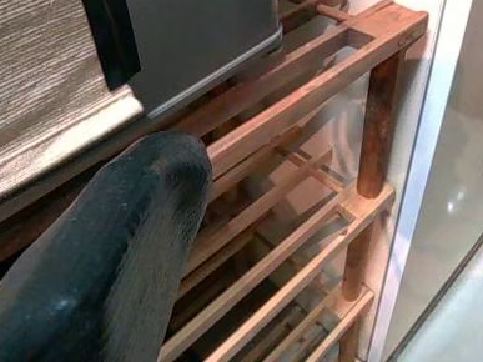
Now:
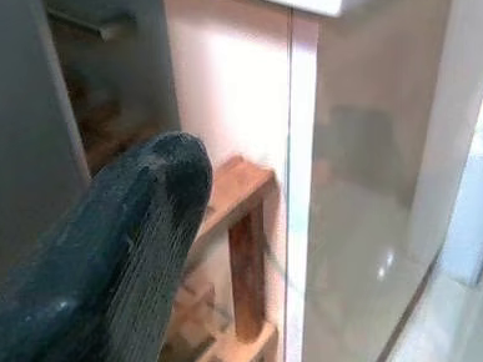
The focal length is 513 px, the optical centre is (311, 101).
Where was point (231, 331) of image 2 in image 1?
[352, 187]
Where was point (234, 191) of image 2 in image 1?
[389, 26]
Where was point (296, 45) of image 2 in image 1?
out of view
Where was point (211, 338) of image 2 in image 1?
[335, 191]
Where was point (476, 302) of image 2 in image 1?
out of view
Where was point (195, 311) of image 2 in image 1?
[318, 167]
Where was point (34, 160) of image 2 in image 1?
out of view
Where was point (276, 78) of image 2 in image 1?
out of view
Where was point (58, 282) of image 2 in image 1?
on the gripper
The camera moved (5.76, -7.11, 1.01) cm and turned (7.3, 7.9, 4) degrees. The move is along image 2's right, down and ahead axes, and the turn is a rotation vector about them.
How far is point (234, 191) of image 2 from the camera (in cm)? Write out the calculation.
In image 1: (389, 26)
Lens distortion: small
With the camera's turn undone = (389, 26) rotated by (-7.3, -7.9, -4) degrees = (314, 90)
Disparity in y = 90 - 191 = -101 px
Pixels from centre = 90 - 101 = -11 px
Depth = (focal length * move down - pixels from centre * move ahead) / disparity = (513 * (-7.11) - (-11) * 1.01) / (-101) = (-3647.43 - (-11.11)) / (-101) = -3636.32 / (-101) = 36.0 cm
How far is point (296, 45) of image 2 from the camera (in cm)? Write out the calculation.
In image 1: out of view, so can't triangulate
Estimated depth: about 32.2 cm
